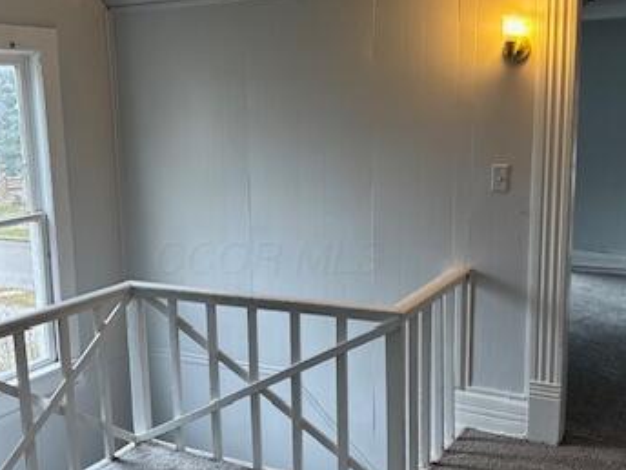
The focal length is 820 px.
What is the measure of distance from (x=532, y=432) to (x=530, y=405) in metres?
0.12

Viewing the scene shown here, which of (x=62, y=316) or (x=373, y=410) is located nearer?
(x=62, y=316)

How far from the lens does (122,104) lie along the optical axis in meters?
4.42

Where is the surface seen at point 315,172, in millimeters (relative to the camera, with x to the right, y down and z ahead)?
(10, -303, 3998)

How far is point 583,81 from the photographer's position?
24.5 ft

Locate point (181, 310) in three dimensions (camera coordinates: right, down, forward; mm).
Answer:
(-717, 410, 4411)

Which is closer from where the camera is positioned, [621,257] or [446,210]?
[446,210]

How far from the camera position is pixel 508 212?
11.5 feet

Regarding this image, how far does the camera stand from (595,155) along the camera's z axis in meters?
7.44

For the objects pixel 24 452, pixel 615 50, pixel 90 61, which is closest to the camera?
pixel 24 452

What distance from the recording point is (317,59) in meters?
3.90

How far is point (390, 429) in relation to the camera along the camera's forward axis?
9.55ft

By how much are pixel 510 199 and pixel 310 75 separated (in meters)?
1.12

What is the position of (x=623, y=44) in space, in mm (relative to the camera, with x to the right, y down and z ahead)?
(2637, -1618, 7213)

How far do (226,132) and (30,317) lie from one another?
1.65 m

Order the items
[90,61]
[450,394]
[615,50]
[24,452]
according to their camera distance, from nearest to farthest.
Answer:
1. [24,452]
2. [450,394]
3. [90,61]
4. [615,50]

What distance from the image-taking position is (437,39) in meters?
3.60

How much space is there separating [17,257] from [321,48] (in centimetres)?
179

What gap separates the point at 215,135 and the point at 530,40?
1.64m

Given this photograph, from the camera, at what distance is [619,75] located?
7265 mm

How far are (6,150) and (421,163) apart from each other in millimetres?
1970

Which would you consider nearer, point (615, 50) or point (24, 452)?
point (24, 452)

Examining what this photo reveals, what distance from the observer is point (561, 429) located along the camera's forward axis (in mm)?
3539
